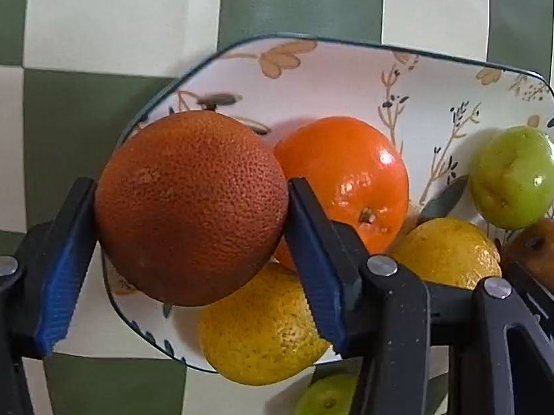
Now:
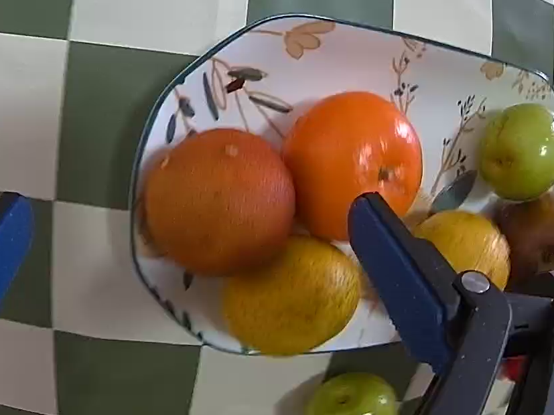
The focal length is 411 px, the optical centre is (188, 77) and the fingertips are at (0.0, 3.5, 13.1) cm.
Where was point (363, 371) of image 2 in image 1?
[347, 374]
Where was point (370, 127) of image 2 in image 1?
[352, 159]
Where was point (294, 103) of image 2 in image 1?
[271, 124]
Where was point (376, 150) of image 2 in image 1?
[358, 188]
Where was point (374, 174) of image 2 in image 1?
[355, 216]
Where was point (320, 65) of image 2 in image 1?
[300, 83]
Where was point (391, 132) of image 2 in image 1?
[375, 163]
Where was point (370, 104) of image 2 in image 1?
[353, 132]
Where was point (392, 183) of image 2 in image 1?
[374, 224]
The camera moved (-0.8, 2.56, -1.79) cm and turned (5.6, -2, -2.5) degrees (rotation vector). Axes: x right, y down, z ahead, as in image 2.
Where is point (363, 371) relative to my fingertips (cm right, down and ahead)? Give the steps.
In image 1: (347, 374)
Lens distortion: too large to triangulate
Estimated depth ≈ 19.5 cm
Right of the camera ≈ 11.2 cm
Down from the camera ≈ 18.8 cm
Offset = (right, down, depth) − fingertips = (11.2, 18.8, 19.5) − (0.0, 3.5, 13.1) = (11.2, 15.3, 6.4) cm
Would the fingertips close on that exact spot? no
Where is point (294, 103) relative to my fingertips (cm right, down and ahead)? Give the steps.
In image 1: (271, 124)
Lens distortion: small
Corrected for the turn = (271, 124) rotated by (-5.6, 2, 2.5) degrees = (284, 170)
Disparity in y = 170 − 103 = 67 px
Pixels from centre = 170 − 77 = 93 px
Depth = (focal length × move down − pixels from centre × move ahead) / disparity = (411 × 2.56 − 93 × (-1.79)) / 67 = (1052.16 − (-166.47)) / 67 = 1218.63 / 67 = 18.2 cm
Right of the camera = (x − centre x) × depth / focal length = (294 − 188) × 18.2 / 411 = 4.7 cm
Down from the camera = (y − centre y) × depth / focal length = (103 − 77) × 18.2 / 411 = 1.2 cm
Offset = (right, down, depth) − fingertips = (4.7, 1.2, 18.2) − (0.0, 3.5, 13.1) = (4.7, -2.3, 5.1) cm
Would the fingertips close on that exact spot? no
